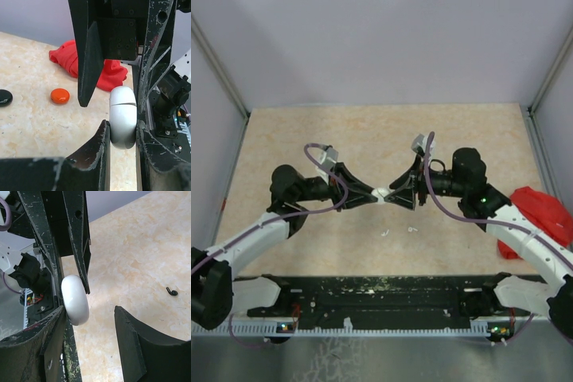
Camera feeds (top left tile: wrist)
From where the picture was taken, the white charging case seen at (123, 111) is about 5 in away.
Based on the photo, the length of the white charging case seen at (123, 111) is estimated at 2 in.
